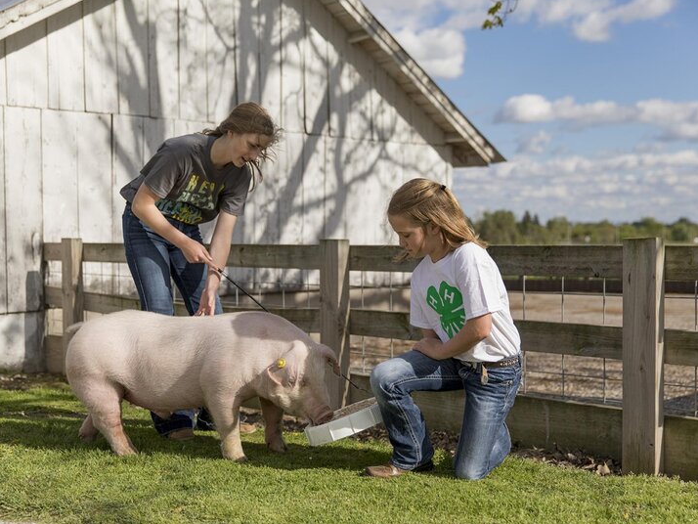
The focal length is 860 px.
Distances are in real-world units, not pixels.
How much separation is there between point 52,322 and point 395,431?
594cm

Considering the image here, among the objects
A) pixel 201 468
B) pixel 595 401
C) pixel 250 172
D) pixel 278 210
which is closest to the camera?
pixel 201 468

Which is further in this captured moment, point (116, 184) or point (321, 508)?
point (116, 184)

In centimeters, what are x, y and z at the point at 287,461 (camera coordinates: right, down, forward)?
(-34, 112, 484)

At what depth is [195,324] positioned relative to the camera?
16.3ft

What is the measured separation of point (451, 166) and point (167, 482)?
33.2 ft

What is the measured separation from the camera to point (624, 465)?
15.9ft

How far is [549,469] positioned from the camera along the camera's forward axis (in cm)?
465

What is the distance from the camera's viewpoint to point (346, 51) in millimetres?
12188

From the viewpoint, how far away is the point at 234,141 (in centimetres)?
513

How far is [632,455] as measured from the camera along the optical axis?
4.82 meters

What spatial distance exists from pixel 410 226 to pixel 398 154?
8758 mm

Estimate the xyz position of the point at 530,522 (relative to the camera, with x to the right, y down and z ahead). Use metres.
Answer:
(0.78, 1.12, 3.70)

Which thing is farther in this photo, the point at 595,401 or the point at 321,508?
the point at 595,401

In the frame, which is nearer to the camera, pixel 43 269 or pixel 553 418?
pixel 553 418

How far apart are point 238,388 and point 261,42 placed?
7.50 metres

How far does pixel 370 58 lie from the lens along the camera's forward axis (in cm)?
1248

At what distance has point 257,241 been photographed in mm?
11197

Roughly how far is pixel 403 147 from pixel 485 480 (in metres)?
9.16

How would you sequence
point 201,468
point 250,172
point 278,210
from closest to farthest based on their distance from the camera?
point 201,468 < point 250,172 < point 278,210

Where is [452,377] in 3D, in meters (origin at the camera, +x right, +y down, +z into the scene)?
(0.55, 0.62, 4.59)

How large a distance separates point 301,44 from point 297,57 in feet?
0.61

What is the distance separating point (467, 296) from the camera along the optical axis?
424cm
